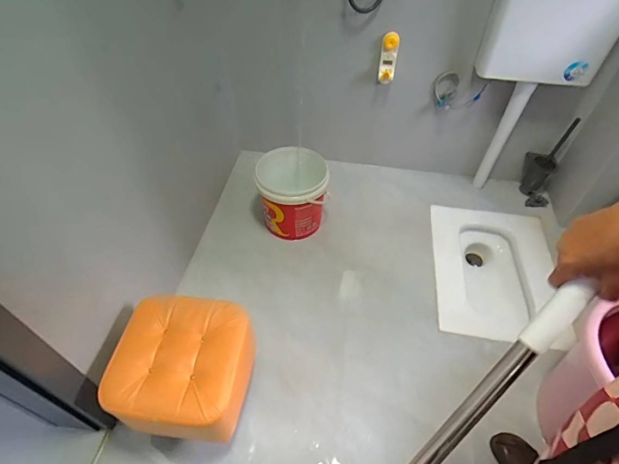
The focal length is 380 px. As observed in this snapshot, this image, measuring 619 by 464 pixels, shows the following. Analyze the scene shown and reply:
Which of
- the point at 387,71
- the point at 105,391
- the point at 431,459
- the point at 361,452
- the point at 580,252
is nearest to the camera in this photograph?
the point at 580,252

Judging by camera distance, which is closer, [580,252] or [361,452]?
[580,252]

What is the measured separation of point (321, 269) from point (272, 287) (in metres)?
0.215

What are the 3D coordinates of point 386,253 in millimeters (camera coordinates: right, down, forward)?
(323, 90, 1602)

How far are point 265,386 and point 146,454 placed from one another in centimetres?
35.5

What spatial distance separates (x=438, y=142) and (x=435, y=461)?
1604 millimetres

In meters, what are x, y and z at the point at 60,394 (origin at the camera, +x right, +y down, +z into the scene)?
(-0.560, 0.366, 0.856)

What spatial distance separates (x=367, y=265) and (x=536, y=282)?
0.734m

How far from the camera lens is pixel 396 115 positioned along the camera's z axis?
5.425ft

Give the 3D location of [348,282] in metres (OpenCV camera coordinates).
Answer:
(0.158, 0.201, 1.525)

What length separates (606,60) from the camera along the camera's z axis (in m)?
1.302

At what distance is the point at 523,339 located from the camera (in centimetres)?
42.7

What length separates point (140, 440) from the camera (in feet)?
3.410

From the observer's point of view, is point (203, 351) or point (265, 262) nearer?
point (203, 351)

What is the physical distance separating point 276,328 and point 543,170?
50.82 inches

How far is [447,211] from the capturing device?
5.552 ft

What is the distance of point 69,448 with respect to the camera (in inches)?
40.31

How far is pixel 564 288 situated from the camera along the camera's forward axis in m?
0.414

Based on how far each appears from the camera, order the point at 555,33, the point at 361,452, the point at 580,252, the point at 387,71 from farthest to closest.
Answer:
1. the point at 387,71
2. the point at 555,33
3. the point at 361,452
4. the point at 580,252

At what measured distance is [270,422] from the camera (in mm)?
1074

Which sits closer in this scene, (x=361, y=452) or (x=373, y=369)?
(x=361, y=452)

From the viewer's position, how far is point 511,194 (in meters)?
1.733

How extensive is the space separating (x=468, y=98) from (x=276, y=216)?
89.5 centimetres
